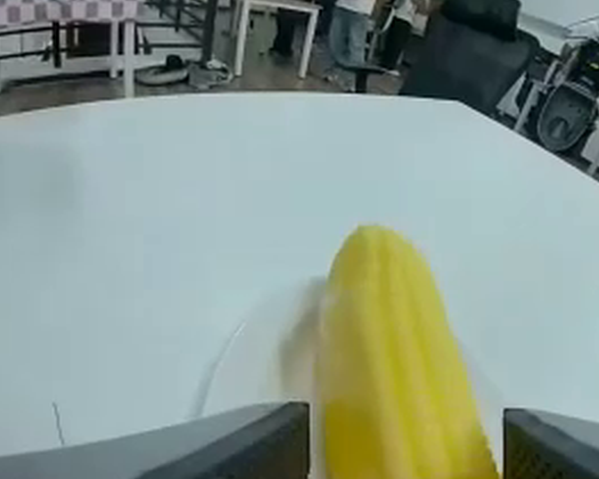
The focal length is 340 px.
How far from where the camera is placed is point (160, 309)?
0.585ft

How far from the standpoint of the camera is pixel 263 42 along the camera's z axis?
15.277 feet

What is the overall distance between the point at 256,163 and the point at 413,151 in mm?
198

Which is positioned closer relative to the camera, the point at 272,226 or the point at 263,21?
the point at 272,226

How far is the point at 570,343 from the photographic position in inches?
7.02

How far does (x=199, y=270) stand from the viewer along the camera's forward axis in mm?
202

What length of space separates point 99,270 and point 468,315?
0.218 meters

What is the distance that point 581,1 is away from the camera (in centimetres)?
275.8

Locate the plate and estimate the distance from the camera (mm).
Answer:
[258,354], 161 mm

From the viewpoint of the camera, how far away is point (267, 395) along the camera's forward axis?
0.145 meters

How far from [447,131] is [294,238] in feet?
1.263

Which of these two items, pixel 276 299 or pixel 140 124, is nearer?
pixel 276 299

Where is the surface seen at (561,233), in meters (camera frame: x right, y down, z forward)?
(0.273, -0.007, 0.295)

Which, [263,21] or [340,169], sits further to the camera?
[263,21]

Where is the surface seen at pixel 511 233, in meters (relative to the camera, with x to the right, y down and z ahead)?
(0.195, -0.006, 0.279)

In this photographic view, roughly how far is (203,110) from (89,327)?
11.47 inches

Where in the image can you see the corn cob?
(392, 434)

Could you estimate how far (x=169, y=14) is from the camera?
11.787ft

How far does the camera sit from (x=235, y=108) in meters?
0.408
